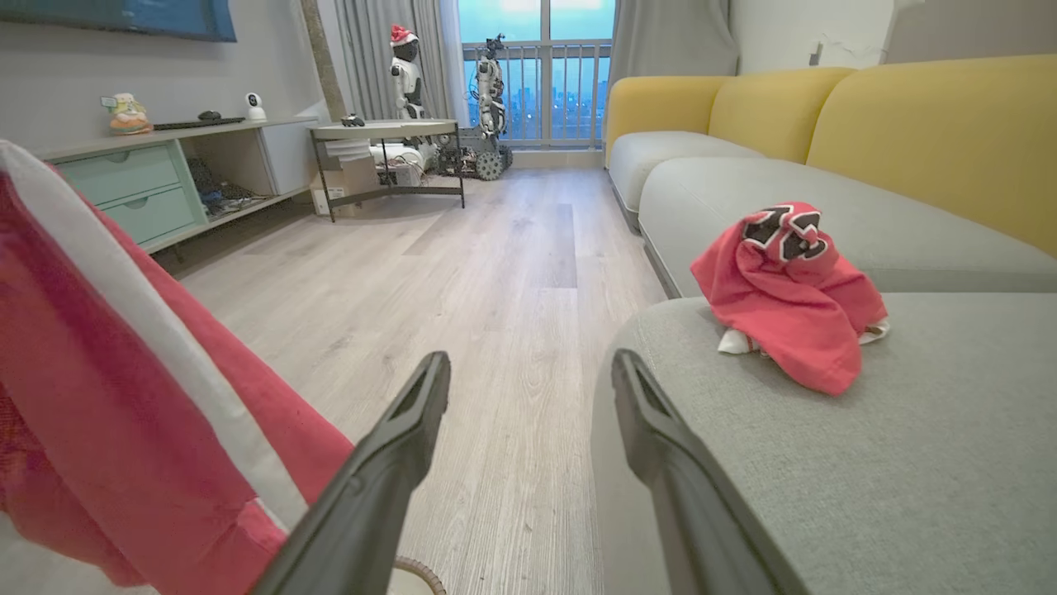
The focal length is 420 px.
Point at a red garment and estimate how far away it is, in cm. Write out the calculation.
Pixel: (787, 292)
Endpoints: (737, 223), (853, 380)
Size in pixels = √((853 - 737)² + (380 - 223)²) = 195 px
True size ≈ 16.4 cm
Depth = focal length · true size / size in pixels = 420 · 16.4 / 195 = 35.3 cm
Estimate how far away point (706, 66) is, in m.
3.088
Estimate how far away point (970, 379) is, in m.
0.339
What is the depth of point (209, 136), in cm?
194.9
